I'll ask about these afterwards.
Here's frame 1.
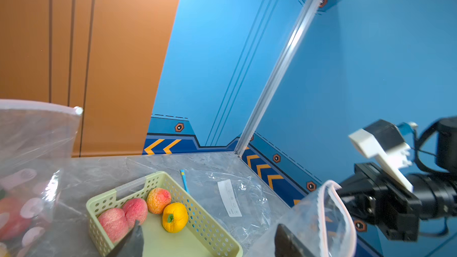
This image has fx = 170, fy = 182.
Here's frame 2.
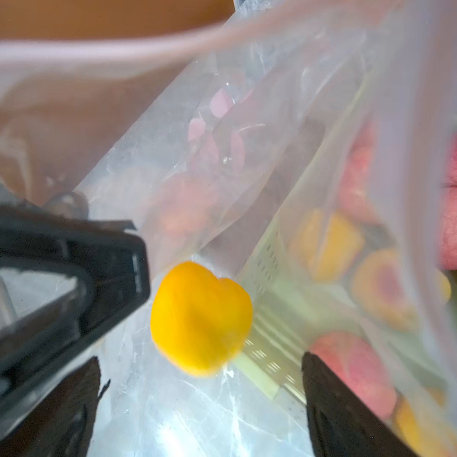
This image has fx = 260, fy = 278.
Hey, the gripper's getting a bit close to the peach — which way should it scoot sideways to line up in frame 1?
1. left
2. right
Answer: 1. left
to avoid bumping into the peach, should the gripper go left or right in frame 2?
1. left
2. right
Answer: 1. left
